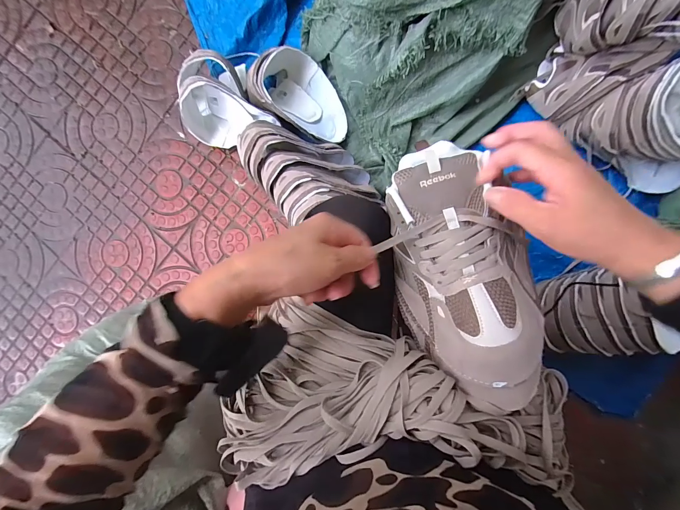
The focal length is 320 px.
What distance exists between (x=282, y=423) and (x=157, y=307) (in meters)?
0.162

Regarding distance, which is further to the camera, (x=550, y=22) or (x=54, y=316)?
(x=54, y=316)

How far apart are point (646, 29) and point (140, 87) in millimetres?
1106

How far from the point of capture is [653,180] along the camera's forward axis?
27.10 inches

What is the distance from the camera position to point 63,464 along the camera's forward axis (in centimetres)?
18.3

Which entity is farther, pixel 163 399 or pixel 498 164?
pixel 498 164

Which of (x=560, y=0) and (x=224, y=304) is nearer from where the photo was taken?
(x=224, y=304)

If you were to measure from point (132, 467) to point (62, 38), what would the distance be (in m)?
1.116

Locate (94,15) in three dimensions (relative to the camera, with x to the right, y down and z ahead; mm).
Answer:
(-644, -629, 833)

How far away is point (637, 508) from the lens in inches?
28.57

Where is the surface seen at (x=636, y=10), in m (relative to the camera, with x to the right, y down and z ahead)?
(0.495, -0.409, 0.531)

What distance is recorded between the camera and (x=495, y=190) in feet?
0.892

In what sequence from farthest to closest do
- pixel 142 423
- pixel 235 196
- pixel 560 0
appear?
pixel 235 196
pixel 560 0
pixel 142 423

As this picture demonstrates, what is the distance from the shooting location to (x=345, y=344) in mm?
315

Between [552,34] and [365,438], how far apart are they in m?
0.836

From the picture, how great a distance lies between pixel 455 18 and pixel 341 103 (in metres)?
0.288

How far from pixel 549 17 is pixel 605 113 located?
0.224 m

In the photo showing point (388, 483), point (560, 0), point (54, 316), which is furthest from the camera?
point (54, 316)

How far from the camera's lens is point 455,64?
0.678m

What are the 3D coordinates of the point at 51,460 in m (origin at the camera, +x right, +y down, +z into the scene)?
(-0.165, 0.117, 0.181)

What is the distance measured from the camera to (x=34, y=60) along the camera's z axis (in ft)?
2.750

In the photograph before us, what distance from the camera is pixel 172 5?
814mm

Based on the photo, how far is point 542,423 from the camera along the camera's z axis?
0.961ft
